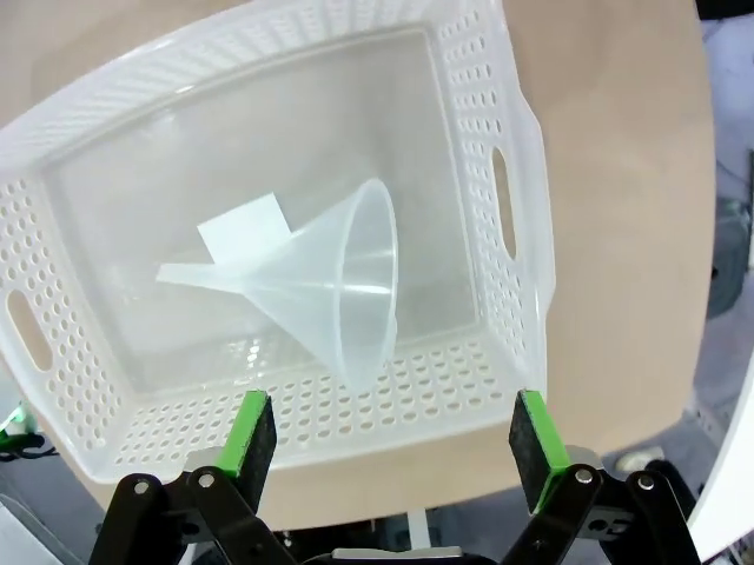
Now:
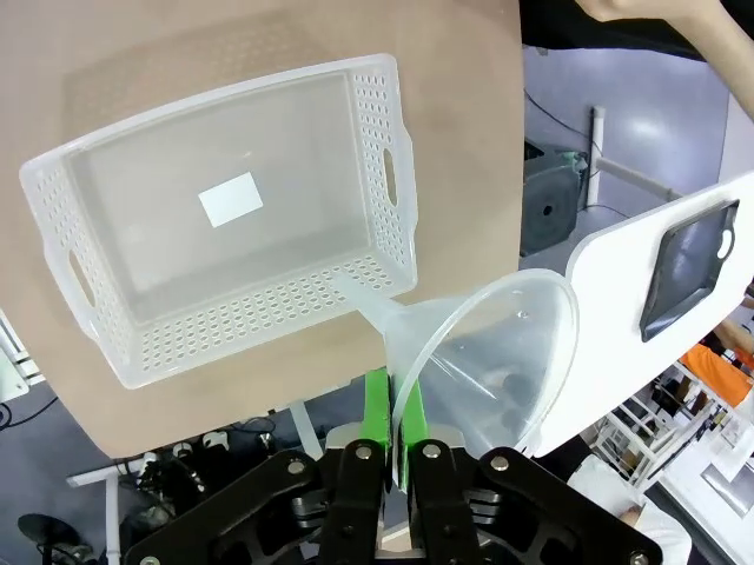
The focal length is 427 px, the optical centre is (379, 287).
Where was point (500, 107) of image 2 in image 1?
[681, 105]
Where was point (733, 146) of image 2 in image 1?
out of view
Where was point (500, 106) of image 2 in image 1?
[681, 104]
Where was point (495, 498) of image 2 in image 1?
on the gripper
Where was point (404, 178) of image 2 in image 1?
[529, 206]
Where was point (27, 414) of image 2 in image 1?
hidden
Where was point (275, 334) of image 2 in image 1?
[291, 456]
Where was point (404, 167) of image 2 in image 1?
[529, 185]
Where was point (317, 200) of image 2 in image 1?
[388, 244]
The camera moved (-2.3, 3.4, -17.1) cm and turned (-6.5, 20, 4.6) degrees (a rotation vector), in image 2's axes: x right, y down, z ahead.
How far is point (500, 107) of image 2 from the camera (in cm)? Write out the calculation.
Match in image 1: (681, 105)
Lens distortion: too large to triangulate
Depth ≈ 43.3 cm
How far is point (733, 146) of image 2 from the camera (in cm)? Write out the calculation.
Match in image 1: out of view, so can't triangulate
Depth ≈ 227.6 cm
